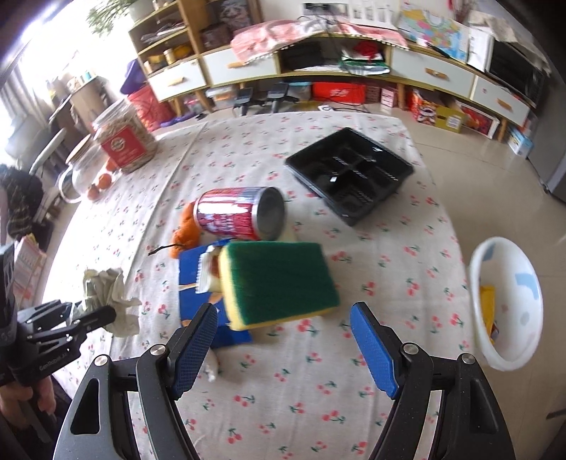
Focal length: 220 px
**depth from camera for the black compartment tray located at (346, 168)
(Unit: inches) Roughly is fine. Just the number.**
9

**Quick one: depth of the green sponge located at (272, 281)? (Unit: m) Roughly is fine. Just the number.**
0.15

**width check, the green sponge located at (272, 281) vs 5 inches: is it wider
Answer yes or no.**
no

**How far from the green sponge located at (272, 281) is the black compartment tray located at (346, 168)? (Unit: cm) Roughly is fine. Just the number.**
16

